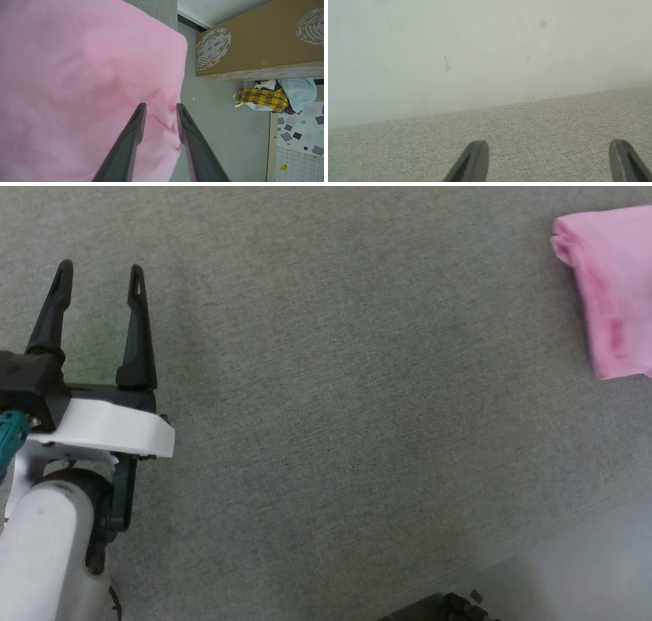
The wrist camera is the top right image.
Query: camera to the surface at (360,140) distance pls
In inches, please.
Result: Around 11 in.
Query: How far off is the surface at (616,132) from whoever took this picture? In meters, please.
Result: Approximately 0.28 m.
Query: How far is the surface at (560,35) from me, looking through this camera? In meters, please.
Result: Roughly 0.43 m.
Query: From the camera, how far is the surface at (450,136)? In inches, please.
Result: 11 in or so.
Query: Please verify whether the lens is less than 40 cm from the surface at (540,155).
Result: Yes
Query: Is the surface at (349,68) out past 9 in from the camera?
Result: Yes
